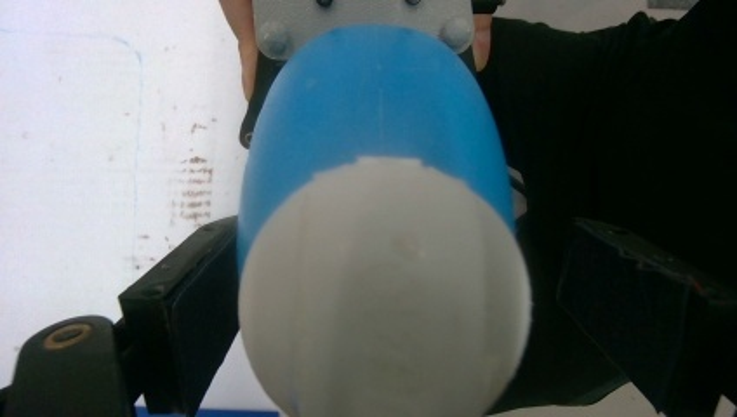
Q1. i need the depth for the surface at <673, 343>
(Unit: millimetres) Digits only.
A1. 77

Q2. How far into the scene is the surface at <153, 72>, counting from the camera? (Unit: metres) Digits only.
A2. 0.378

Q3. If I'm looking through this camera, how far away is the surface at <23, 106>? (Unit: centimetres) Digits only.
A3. 37.7

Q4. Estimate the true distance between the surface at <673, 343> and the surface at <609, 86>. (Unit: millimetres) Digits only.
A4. 443

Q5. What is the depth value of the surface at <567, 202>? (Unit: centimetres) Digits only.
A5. 44.5

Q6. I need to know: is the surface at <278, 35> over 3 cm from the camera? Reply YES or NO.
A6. YES

